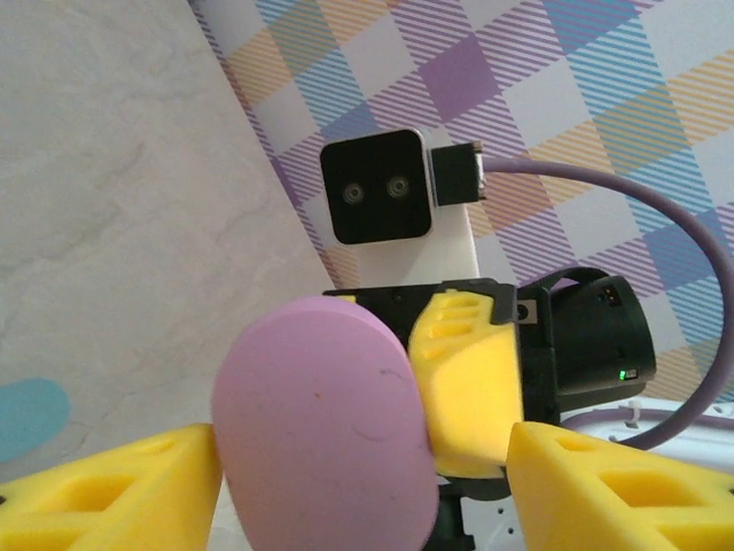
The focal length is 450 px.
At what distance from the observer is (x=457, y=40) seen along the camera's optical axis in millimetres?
620

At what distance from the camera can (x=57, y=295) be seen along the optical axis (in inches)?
13.12

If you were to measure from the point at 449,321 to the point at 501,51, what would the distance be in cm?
60.7

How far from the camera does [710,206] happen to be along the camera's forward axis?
0.59 meters

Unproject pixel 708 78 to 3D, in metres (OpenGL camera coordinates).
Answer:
(0.428, 0.244, -0.549)

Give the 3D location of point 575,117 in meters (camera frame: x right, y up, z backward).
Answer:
(0.290, 0.215, -0.603)

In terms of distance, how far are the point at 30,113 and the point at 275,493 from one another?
0.42 metres

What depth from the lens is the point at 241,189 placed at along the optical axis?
1.952 ft

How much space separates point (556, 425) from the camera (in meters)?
0.16

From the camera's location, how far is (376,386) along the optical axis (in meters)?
0.08

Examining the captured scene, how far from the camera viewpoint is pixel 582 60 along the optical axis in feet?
1.91

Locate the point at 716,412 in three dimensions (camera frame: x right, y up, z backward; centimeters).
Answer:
(24.9, -9.5, -31.2)

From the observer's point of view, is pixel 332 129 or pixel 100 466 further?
pixel 332 129

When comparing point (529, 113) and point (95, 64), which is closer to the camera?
point (95, 64)

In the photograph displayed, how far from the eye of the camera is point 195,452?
0.08 m

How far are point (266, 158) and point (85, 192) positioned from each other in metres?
0.33

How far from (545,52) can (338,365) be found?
0.65m

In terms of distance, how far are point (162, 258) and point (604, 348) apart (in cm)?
38.2

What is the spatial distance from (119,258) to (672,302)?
699 millimetres

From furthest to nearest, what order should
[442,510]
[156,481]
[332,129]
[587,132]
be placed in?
[332,129] > [587,132] > [442,510] > [156,481]

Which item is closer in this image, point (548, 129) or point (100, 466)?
point (100, 466)

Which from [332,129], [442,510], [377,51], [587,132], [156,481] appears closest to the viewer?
[156,481]

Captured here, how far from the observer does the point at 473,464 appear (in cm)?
9.5
